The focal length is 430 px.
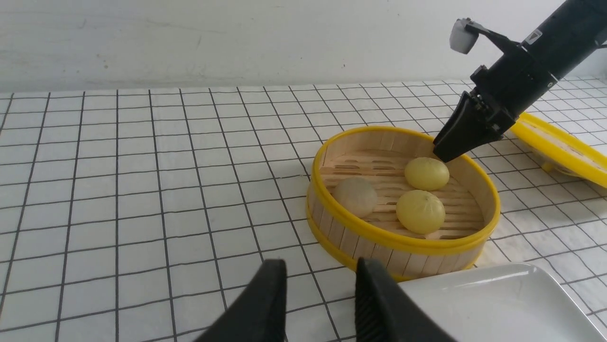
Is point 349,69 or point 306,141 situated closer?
point 306,141

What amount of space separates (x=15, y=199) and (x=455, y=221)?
50.4cm

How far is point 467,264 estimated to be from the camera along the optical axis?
1.524 feet

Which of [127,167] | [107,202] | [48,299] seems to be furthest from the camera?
[127,167]

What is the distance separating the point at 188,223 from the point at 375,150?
0.27 m

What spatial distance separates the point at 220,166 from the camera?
0.58 metres

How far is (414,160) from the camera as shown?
54.9 centimetres

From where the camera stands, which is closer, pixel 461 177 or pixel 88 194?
pixel 88 194

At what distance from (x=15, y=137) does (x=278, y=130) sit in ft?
1.17

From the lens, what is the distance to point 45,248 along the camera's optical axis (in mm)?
438

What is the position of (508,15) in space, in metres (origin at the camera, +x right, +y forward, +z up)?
(0.395, 0.839, 0.313)

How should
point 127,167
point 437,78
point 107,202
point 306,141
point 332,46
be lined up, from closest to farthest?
point 107,202
point 127,167
point 306,141
point 332,46
point 437,78

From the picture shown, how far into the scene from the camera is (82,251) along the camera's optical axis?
0.44 m

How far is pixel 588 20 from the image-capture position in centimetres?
40.5

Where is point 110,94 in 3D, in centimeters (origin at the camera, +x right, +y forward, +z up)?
(-31.0, 68.5, 13.0)

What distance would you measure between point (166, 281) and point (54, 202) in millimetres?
176

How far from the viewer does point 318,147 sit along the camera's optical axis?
64.7 centimetres

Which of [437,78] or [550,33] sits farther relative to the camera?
[437,78]

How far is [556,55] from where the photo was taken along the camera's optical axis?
0.42 m

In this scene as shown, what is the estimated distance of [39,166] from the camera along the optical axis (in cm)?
53.0

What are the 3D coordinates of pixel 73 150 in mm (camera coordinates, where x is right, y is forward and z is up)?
(-304, 564, 33)

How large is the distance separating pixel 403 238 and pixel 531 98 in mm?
199

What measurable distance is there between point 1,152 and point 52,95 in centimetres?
15.0
